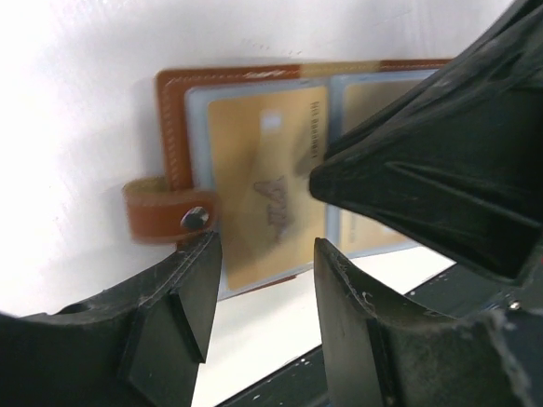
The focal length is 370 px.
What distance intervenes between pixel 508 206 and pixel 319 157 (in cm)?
7.6

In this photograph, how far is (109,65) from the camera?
0.126 metres

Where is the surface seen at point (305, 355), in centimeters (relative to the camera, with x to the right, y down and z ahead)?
(2.2, 9.5, 22.8)

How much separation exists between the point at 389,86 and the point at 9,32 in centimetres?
14.3

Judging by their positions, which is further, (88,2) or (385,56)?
(385,56)

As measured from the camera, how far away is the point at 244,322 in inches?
7.72

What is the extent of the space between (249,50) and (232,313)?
0.127 m

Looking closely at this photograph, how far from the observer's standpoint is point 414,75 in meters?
0.165

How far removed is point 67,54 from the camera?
120 millimetres

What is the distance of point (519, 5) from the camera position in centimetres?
11.0

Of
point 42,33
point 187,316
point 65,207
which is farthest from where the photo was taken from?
point 65,207

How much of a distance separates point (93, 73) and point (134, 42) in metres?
0.018

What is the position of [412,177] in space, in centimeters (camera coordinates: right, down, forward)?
(4.8, -0.9, 12.3)

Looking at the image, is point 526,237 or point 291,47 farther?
point 291,47

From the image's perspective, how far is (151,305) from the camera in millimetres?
78

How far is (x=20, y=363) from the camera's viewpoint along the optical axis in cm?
4.0

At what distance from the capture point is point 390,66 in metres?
0.163

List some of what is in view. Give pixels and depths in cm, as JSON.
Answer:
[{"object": "card holder", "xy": [175, 105], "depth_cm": 12.8}]
